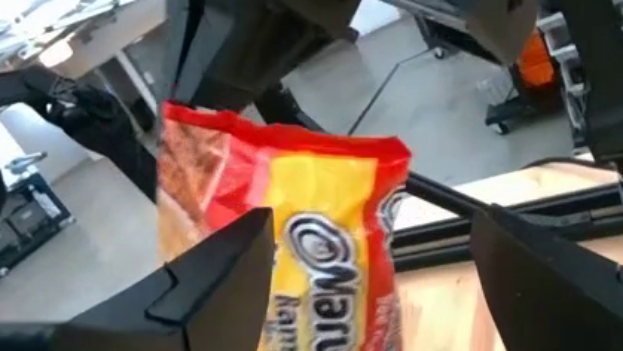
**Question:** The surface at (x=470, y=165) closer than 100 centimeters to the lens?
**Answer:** Nope

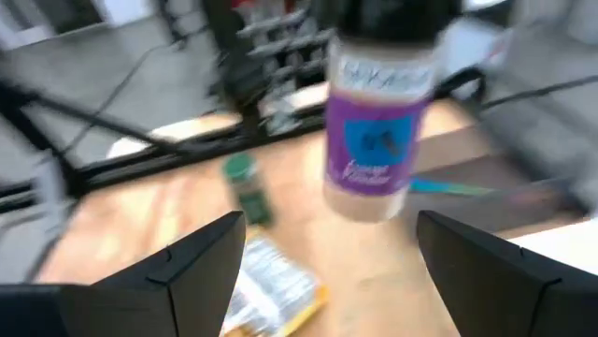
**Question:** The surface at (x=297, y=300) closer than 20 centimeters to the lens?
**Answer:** Nope

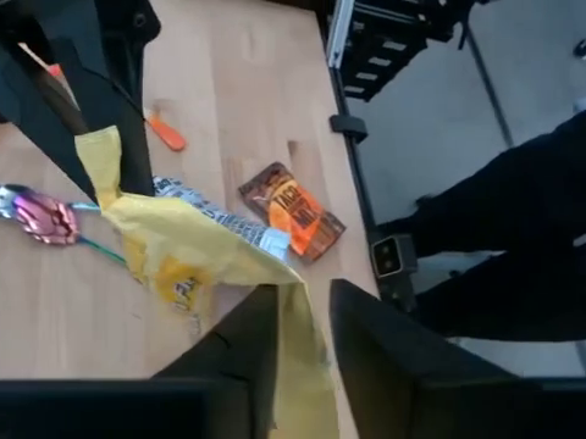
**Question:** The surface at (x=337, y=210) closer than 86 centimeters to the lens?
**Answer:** Yep

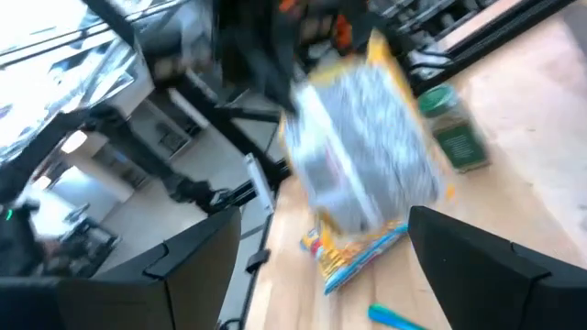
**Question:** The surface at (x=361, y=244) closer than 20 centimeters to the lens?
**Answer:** Nope

